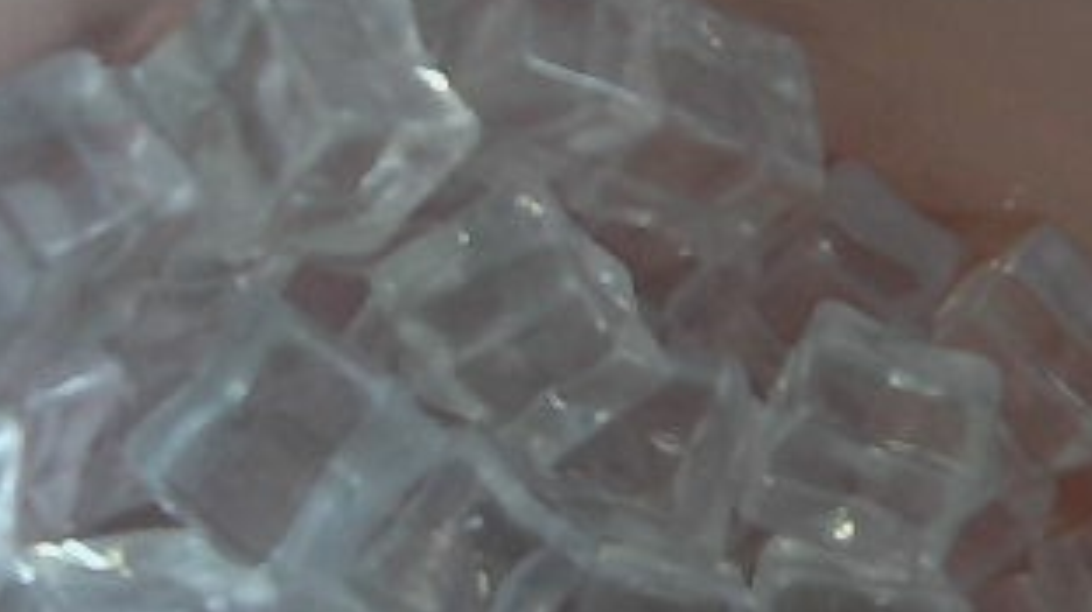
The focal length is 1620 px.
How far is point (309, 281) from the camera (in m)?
0.172
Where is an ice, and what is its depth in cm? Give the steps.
Position in the image: (302, 96)
Edge pixels: (182, 150), (417, 33)
Span in pixels = √((417 - 182)² + (150 - 33)²) = 263 px
Physical span ≈ 2.5 cm
Depth = focal length × physical span / span in pixels = 1620 × 2.5 / 263 = 15.4 cm
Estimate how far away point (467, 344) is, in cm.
17.9
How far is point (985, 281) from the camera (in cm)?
20.0
